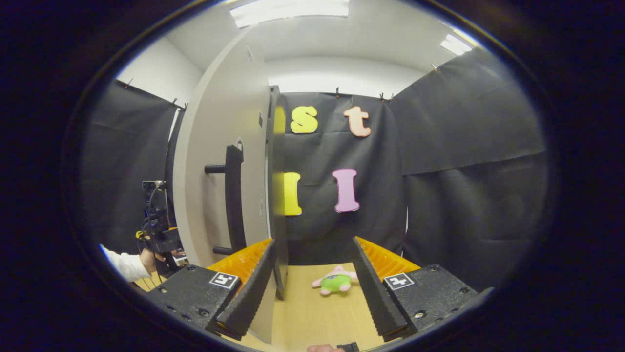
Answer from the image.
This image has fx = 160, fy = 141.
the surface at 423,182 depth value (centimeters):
67.5
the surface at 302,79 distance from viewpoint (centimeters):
100.4
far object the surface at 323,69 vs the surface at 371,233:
surface at 323,69
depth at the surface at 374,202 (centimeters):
84.0
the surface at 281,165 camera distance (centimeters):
63.3
